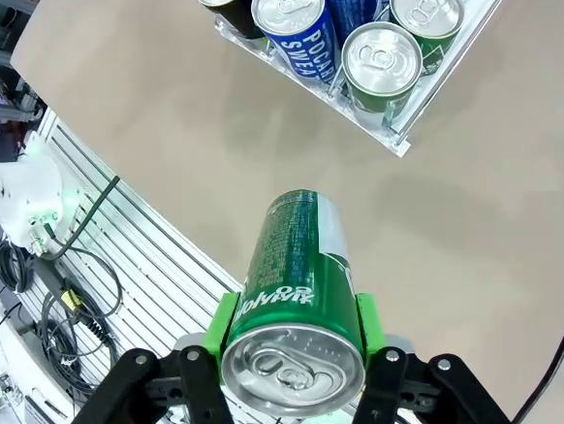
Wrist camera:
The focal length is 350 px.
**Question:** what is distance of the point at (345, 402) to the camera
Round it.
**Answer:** 11 cm

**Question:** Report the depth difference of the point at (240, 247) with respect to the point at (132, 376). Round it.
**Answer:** 30 cm

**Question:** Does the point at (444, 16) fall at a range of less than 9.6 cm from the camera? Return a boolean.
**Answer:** false

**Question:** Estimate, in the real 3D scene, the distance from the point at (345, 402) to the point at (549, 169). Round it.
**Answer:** 34 cm

